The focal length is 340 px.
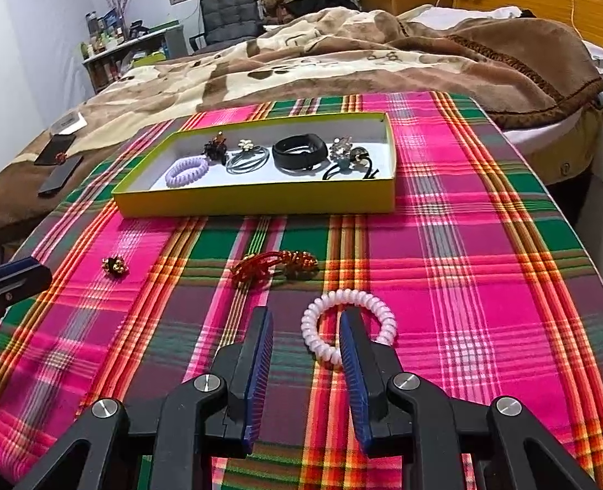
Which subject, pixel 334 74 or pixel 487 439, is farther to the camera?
pixel 334 74

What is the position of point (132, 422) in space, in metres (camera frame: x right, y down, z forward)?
(-0.041, 0.044, 0.067)

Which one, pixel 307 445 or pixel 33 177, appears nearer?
pixel 307 445

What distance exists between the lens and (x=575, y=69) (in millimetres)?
535

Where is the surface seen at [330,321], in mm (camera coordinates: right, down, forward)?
(17, 47, 204)

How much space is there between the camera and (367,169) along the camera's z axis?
0.326m

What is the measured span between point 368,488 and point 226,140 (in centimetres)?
39.6

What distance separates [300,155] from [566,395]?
0.301 metres

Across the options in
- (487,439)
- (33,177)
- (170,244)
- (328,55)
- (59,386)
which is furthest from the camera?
(328,55)

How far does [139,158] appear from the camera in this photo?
1.511ft

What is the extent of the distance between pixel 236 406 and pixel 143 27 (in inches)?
114.83

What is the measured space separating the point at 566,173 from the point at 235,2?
8.153 feet

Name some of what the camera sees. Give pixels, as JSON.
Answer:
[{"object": "white spiral hair tie", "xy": [311, 329]}]

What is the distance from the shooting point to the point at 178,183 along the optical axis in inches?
14.15

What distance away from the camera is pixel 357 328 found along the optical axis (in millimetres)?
104

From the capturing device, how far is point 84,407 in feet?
0.557

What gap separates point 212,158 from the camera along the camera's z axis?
39.2 cm

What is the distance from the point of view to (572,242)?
0.209 metres
